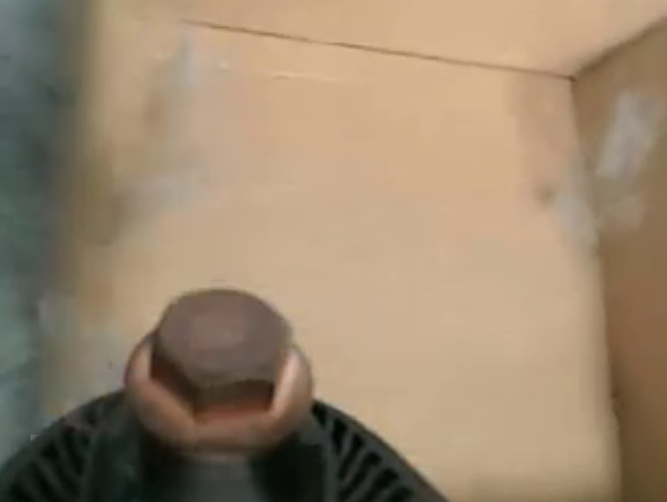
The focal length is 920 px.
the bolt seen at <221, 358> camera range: 4 inches
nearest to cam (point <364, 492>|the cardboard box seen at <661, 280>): Point <364, 492>
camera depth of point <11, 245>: 8 inches
